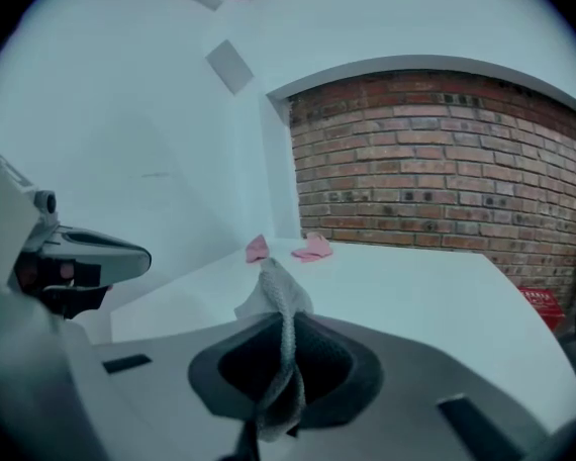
the cloth located at 280,309 distance from viewpoint: 3.8in.
the point at 361,222 distance from viewpoint: 25.1in.
the point at 315,192 distance from viewpoint: 28.2in.
the point at 331,225 distance from viewpoint: 28.1in.
